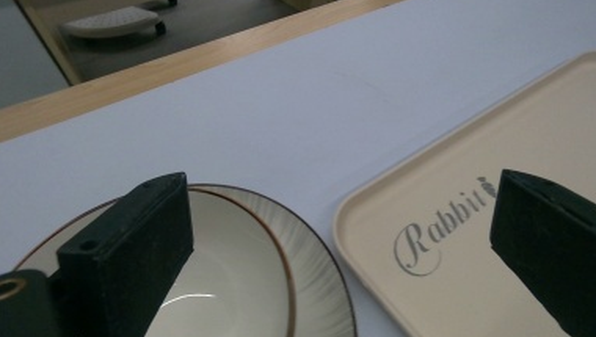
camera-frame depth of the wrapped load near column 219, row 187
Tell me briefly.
This photo doesn't show any wrapped load.
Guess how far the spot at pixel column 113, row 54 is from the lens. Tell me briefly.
1.520 m.
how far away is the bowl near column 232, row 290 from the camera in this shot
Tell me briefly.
About 0.198 m from the camera.
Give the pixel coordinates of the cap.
No cap in view, so I can't say.
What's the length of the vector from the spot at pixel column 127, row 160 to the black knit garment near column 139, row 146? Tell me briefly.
I don't see a black knit garment.
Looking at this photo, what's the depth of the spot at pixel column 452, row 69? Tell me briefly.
It's roughly 0.352 m from the lens.
